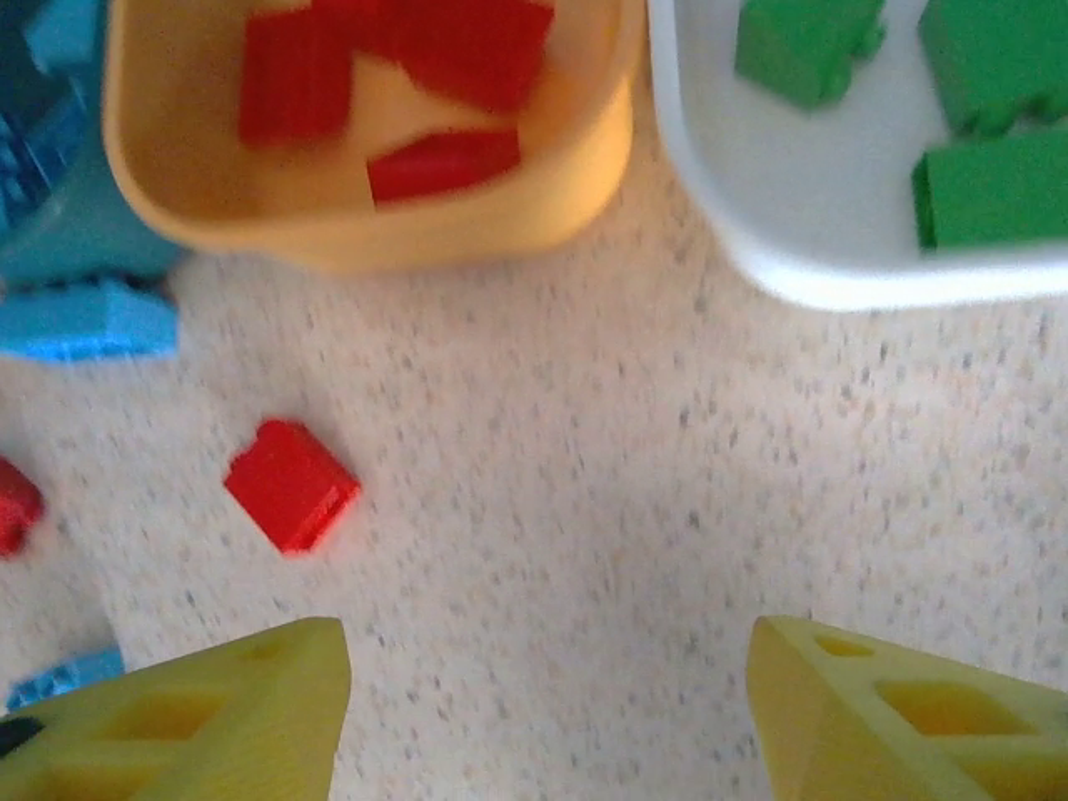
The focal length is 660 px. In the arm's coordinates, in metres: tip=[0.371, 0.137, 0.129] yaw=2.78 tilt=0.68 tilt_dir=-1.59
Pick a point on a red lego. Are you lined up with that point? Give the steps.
Red lego: pixel (291, 484)
Where the gripper would land if lowered vertically: (642, 579)
Gap right in the image ≈ -0.116 m
Gap up in the image ≈ 0.031 m
Image right, in the arm's axes = (cos(yaw), sin(yaw)) = (cos(2.78), sin(2.78)) = (-0.935, 0.354)
Image up, in the arm's axes = (-sin(yaw), cos(yaw)) = (-0.354, -0.935)
Move = gap right × image right + gap up × image up = -0.116 × (-0.935, 0.354) + 0.031 × (-0.354, -0.935) = (0.097, -0.070) m
Goal = tip + move = (0.371, 0.137) + (0.097, -0.070) = (0.468, 0.067) m
Length of the move = √(0.097² + (-0.070)²) = 0.120 m
Lined up (within 0.02 m)? 0.120 ≥ 0.02, so no
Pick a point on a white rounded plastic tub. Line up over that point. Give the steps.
White rounded plastic tub: pixel (803, 192)
Where the gripper would land if lowered vertically: (642, 579)
Gap right in the image ≈ 0.054 m
Gap up in the image ≈ 0.117 m
Image right, in the arm's axes = (cos(yaw), sin(yaw)) = (cos(2.78), sin(2.78)) = (-0.935, 0.354)
Image up, in the arm's axes = (-sin(yaw), cos(yaw)) = (-0.354, -0.935)
Move = gap right × image right + gap up × image up = 0.054 × (-0.935, 0.354) + 0.117 × (-0.354, -0.935) = (-0.092, -0.090) m
Goal = tip + move = (0.371, 0.137) + (-0.092, -0.090) = (0.279, 0.047) m
Length of the move = √((-0.092)² + (-0.090)²) = 0.129 m
Lined up to begin with (within 0.02 m)? 0.129 ≥ 0.02, so no
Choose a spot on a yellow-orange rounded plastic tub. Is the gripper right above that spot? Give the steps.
Yellow-orange rounded plastic tub: pixel (212, 182)
Where the gripper would land if lowered vertically: (642, 579)
Gap right in the image ≈ -0.138 m
Gap up in the image ≈ 0.133 m
Image right, in the arm's axes = (cos(yaw), sin(yaw)) = (cos(2.78), sin(2.78)) = (-0.935, 0.354)
Image up, in the arm's axes = (-sin(yaw), cos(yaw)) = (-0.354, -0.935)
Move = gap right × image right + gap up × image up = -0.138 × (-0.935, 0.354) + 0.133 × (-0.354, -0.935) = (0.082, -0.173) m
Goal = tip + move = (0.371, 0.137) + (0.082, -0.173) = (0.453, -0.036) m
Length of the move = √(0.082² + (-0.173)²) = 0.191 m
Lined up (within 0.02 m)? 0.191 ≥ 0.02, so no
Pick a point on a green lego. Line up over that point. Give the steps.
Green lego: pixel (798, 45)
Where the gripper would land if lowered vertically: (642, 579)
Gap right in the image ≈ 0.054 m
Gap up in the image ≈ 0.152 m
Image right, in the arm's axes = (cos(yaw), sin(yaw)) = (cos(2.78), sin(2.78)) = (-0.935, 0.354)
Image up, in the arm's axes = (-sin(yaw), cos(yaw)) = (-0.354, -0.935)
Move = gap right × image right + gap up × image up = 0.054 × (-0.935, 0.354) + 0.152 × (-0.354, -0.935) = (-0.104, -0.123) m
Goal = tip + move = (0.371, 0.137) + (-0.104, -0.123) = (0.267, 0.014) m
Length of the move = √((-0.104)² + (-0.123)²) = 0.161 m
Lined up to begin with (within 0.02 m)? 0.161 ≥ 0.02, so no
